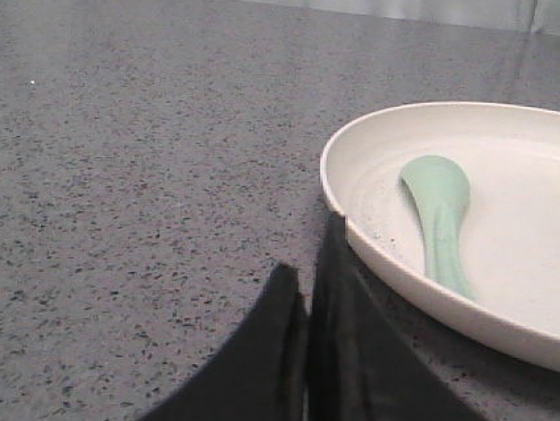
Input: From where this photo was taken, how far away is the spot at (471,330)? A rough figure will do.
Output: The depth is 9 inches.
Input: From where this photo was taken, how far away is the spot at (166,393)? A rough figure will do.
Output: The depth is 8 inches.
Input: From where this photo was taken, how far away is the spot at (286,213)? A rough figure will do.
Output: The depth is 12 inches.
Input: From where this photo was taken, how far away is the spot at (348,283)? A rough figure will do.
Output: The depth is 4 inches.
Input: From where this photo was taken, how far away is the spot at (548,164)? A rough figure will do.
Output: The depth is 15 inches.
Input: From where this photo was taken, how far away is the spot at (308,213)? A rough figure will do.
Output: The depth is 12 inches.
